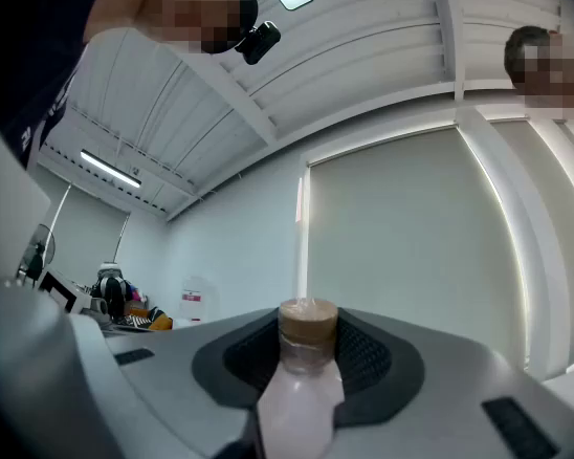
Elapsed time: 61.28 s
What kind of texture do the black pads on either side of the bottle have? They have a fine, mesh-like textured surface.
Check whether the distance from the camera to the brown cap @ (307,322) exceeds 0.046 meters. Yes or no? yes
Range to the point at (434,104)? Reply in plain English. The point at (434,104) appears at a camera distance of 0.81 meters.
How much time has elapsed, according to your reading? 61.28 s
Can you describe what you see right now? I see a bottle with a brown top held close to my grey and black gripper, in a white room with a sloped ceiling, large covered windows and two people partly in view at the top.
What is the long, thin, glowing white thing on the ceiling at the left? It is a strip light.
